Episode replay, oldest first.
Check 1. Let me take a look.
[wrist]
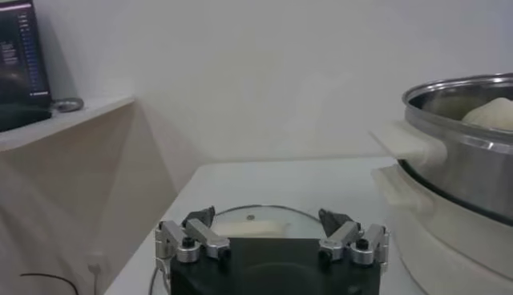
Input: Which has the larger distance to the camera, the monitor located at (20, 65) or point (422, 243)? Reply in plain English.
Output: The monitor located at (20, 65) is deeper.
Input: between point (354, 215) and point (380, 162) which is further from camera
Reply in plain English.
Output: Probably point (380, 162).
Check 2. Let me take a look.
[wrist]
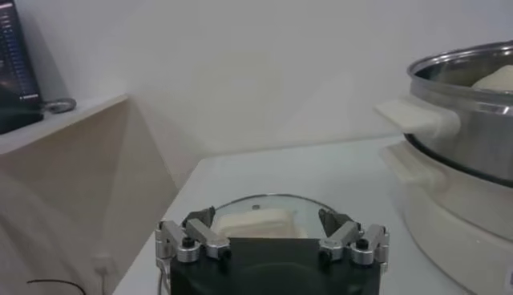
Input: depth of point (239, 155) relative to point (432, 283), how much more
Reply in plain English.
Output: Looks like 0.39 m.
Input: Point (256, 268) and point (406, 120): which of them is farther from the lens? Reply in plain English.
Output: Probably point (406, 120).
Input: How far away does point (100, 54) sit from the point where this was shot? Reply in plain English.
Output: I'd say 0.65 m.
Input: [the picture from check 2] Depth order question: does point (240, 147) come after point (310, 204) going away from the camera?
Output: Yep
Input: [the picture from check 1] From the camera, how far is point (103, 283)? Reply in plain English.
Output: About 1.00 m.
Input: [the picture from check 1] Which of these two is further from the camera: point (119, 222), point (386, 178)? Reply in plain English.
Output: I'd go with point (119, 222).
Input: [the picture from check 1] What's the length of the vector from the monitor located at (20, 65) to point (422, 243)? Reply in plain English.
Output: Estimated: 0.92 m.
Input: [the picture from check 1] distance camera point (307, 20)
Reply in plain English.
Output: 0.57 m, roughly.
